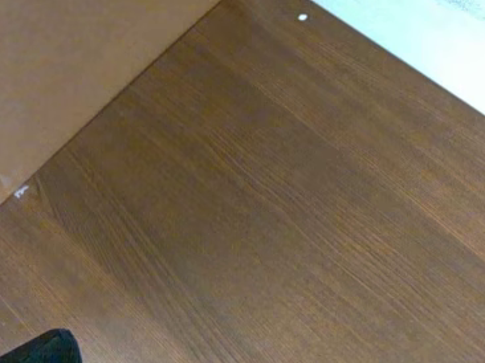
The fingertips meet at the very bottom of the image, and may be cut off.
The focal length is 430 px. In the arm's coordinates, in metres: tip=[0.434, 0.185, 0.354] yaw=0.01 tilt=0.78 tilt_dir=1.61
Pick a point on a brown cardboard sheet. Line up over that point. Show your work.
Brown cardboard sheet: at (12, 39)
Spot straight below the gripper: (302, 344)
Error right in the image: about -0.267 m
Error up in the image: about 0.263 m
Image right, in the arm's axes = (cos(yaw), sin(yaw)) = (cos(0.01), sin(0.01)) = (1.000, 0.010)
Image up, in the arm's axes = (-sin(yaw), cos(yaw)) = (-0.010, 1.000)
Move = error right * image right + error up * image up = -0.267 * (1.000, 0.010) + 0.263 * (-0.010, 1.000) = (-0.270, 0.260) m
Target = tip + move = (0.434, 0.185) + (-0.270, 0.260) = (0.164, 0.445) m
Length of the move = sqrt((-0.270)^2 + 0.260^2) = 0.375 m
Lined up before moving (within 0.02 m)? 0.375 >= 0.02, so no
